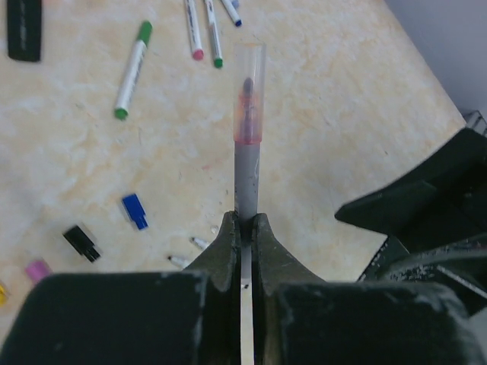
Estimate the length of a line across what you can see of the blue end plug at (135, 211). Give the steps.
Real size ≈ 3.3 cm
Endpoints: (127, 195), (143, 228)
Size in pixels = √((143 − 127)² + (228 − 195)²) = 37 px
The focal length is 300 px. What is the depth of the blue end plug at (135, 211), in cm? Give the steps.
Depth = focal length × real size ÷ size in pixels = 300 × 3.3 ÷ 37 = 26.8 cm
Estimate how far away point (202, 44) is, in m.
0.365
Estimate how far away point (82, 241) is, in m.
0.242
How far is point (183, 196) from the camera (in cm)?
30.2
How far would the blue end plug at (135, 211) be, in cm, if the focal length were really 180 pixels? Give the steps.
Depth = focal length × real size ÷ size in pixels = 180 × 3.3 ÷ 37 = 16.1 cm
